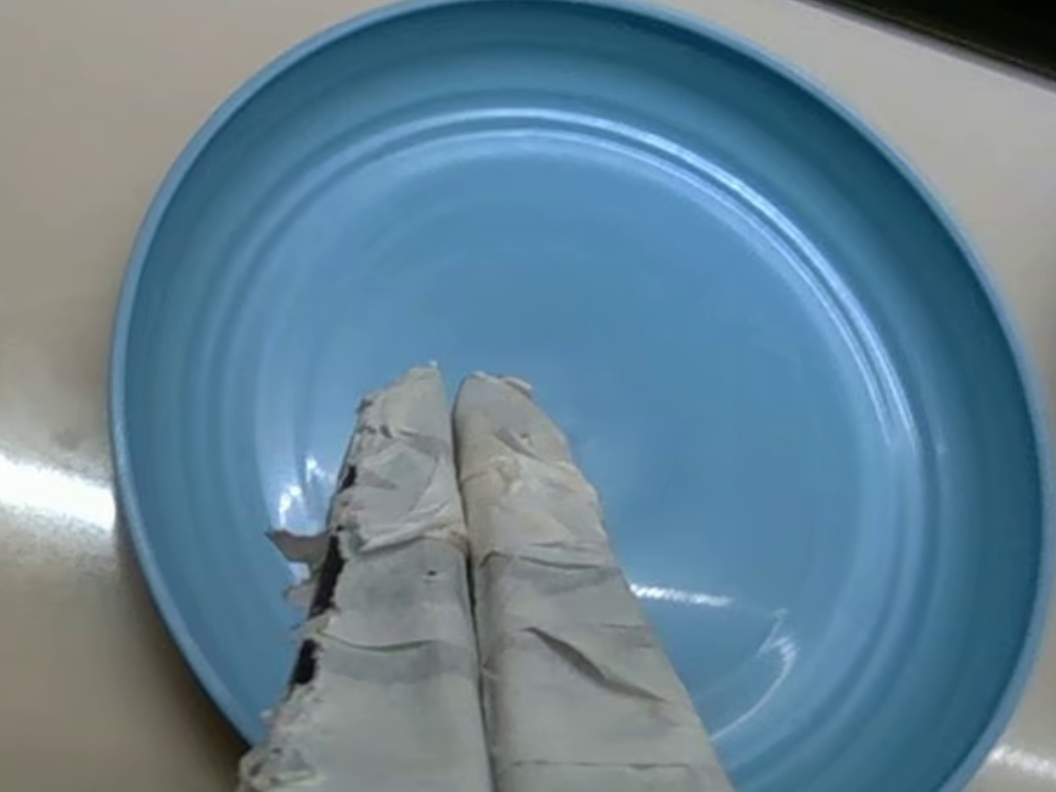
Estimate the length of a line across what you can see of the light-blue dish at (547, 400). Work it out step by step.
Physical size ≈ 19.7 cm
Opposite edges: (127, 280), (1051, 544)
Size in the image = √((1051 − 127)² + (544 − 280)²) = 961 px
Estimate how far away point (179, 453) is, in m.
0.22
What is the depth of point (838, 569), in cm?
24.9
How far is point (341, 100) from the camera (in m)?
0.25
